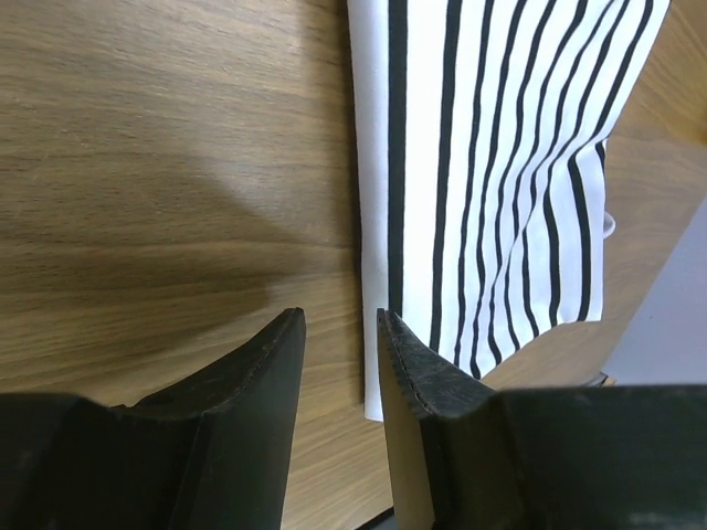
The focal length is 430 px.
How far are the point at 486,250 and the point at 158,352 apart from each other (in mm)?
174

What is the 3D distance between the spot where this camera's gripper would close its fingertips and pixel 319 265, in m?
0.024

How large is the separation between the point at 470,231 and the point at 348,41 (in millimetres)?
118

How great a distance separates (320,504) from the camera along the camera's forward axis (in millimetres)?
261

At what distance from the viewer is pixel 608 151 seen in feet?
0.939

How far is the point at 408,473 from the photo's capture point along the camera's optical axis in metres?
0.057

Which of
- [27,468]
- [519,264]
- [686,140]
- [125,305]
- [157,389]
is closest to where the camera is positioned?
[27,468]

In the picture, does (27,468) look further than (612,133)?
No

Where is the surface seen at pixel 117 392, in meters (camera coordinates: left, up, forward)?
(0.074, -0.038, 0.132)

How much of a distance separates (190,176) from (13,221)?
0.040 metres

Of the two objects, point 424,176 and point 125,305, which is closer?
point 125,305

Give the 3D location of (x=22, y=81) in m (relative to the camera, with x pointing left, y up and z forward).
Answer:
(0.066, 0.038, 0.085)

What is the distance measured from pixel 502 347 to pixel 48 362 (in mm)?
257

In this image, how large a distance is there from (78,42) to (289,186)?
0.064 m

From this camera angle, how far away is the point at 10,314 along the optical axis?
0.338 ft

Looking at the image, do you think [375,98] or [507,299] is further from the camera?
[507,299]

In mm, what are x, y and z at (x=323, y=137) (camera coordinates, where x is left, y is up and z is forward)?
(11, 42, 136)

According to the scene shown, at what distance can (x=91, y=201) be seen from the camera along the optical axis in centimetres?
10.3

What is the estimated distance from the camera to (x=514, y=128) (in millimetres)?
203

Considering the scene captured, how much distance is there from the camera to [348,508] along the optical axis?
0.290m

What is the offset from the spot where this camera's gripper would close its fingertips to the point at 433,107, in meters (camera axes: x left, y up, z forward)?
(-0.034, 0.077, 0.010)

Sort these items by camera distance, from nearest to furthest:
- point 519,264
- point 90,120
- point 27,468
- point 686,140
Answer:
point 27,468 < point 90,120 < point 519,264 < point 686,140

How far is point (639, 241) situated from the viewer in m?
0.447

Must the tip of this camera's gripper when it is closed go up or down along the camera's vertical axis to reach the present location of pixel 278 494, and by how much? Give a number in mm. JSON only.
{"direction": "down", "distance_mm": 33}

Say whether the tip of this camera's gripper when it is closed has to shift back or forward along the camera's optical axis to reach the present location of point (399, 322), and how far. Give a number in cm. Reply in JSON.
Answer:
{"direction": "back", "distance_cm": 2.4}

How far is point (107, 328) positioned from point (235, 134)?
0.065 meters

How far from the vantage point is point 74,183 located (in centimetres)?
9.9
